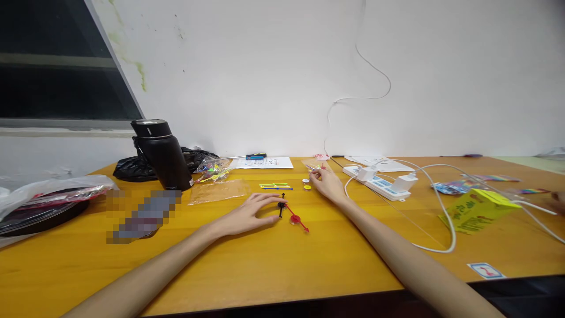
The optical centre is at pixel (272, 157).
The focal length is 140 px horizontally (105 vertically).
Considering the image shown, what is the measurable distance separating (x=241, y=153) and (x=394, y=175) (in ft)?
2.265

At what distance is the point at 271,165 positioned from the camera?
2.050 ft

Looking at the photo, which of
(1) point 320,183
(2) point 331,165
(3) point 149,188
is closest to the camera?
(1) point 320,183

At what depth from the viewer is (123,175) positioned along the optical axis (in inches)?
18.41

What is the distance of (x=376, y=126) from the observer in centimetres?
65.4

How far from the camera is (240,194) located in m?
0.418

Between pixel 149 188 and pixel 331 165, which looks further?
pixel 331 165

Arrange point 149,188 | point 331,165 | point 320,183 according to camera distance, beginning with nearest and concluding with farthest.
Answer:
point 320,183, point 149,188, point 331,165

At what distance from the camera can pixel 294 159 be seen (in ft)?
2.267

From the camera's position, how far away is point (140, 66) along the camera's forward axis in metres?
0.468

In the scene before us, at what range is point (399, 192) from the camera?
0.437m

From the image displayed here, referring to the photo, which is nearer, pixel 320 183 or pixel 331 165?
pixel 320 183

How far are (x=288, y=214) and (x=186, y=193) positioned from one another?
313 mm

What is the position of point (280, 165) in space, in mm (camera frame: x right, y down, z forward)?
(36, 49, 620)

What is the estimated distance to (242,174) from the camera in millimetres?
543

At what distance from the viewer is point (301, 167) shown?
612mm

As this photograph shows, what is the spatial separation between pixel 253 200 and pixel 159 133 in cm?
31.8

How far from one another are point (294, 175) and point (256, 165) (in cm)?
17.8

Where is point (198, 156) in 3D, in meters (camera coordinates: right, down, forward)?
(-0.290, -0.003, 0.545)

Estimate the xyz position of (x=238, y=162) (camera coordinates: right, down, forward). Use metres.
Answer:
(-0.159, 0.034, 0.640)

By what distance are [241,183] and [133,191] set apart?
320 mm

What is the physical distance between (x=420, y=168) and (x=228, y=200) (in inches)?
22.03
